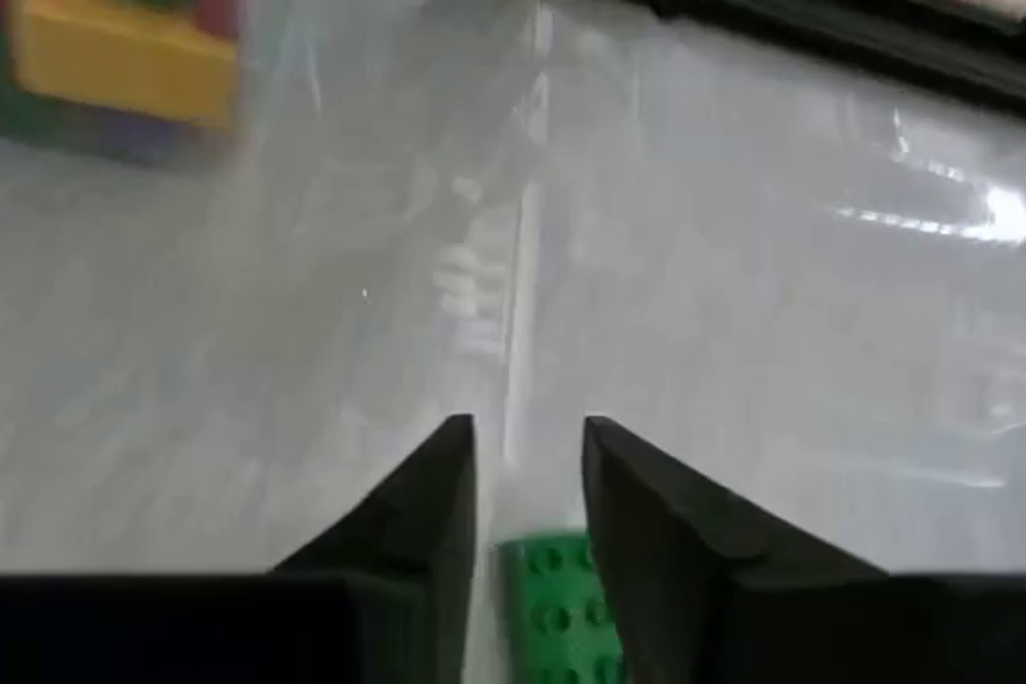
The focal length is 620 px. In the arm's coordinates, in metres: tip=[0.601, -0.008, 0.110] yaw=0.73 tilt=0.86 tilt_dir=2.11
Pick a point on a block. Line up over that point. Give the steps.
Block: at (553, 599)
Where the gripper would land: (431, 542)
Offset right in the image ≈ 0.038 m
Offset up in the image ≈ -0.016 m
Image right, in the arm's axes = (cos(yaw), sin(yaw)) = (cos(0.73), sin(0.73)) = (0.745, 0.667)
Image up, in the arm's axes = (-sin(yaw), cos(yaw)) = (-0.667, 0.745)
Move = offset right × image right + offset up × image up = 0.038 × (0.745, 0.667) + (-0.016) × (-0.667, 0.745) = (0.039, 0.013) m
Target = tip + move = (0.601, -0.008) + (0.039, 0.013) = (0.640, 0.005) m
Distance to move = √(0.039² + 0.013²) = 0.041 m
Already lined up (within 0.02 m)? 0.041 ≥ 0.02, so no
